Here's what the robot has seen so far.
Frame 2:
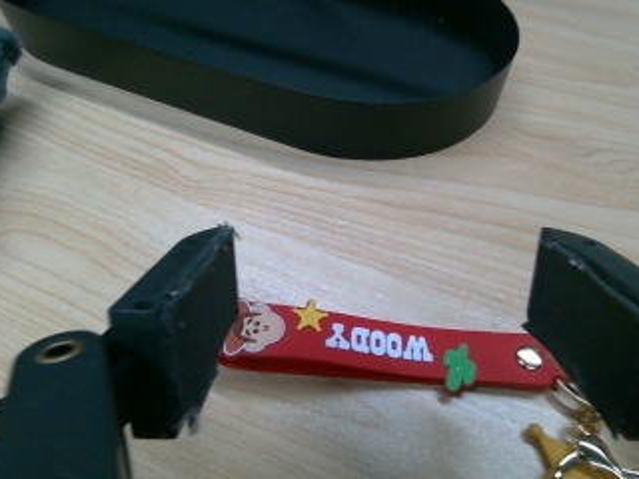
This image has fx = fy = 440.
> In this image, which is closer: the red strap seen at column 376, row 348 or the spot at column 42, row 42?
It's the red strap seen at column 376, row 348.
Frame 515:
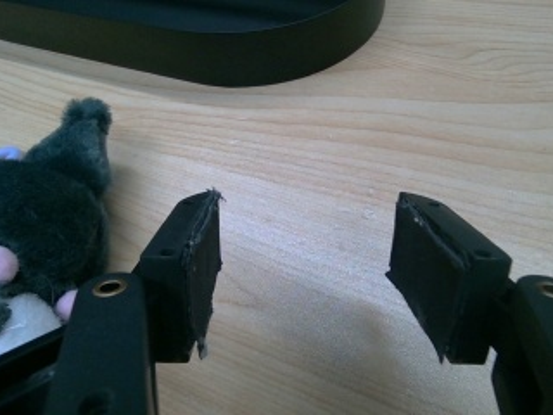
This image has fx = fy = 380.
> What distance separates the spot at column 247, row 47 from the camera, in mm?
About 169 mm.
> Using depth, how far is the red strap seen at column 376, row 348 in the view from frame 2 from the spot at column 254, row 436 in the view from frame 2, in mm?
42 mm
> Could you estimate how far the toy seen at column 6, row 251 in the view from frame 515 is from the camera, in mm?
It's 97 mm away.
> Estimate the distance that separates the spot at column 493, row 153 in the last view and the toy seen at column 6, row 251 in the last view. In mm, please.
About 171 mm apart.
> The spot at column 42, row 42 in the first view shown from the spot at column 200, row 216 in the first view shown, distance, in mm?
It's about 142 mm.
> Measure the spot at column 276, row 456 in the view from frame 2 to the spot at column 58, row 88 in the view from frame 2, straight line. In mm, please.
Around 209 mm.
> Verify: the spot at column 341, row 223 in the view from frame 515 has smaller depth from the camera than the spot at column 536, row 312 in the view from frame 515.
No
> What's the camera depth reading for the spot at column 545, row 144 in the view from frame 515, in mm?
It's roughly 153 mm from the lens.
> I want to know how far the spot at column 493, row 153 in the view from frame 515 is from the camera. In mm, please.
It's roughly 152 mm from the lens.
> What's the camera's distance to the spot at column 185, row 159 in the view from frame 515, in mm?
About 166 mm from the camera.
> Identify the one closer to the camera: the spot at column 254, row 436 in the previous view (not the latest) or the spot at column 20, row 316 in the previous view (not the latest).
The spot at column 254, row 436 in the previous view (not the latest) is the nearer one.
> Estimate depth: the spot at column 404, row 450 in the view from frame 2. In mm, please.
About 117 mm from the camera.
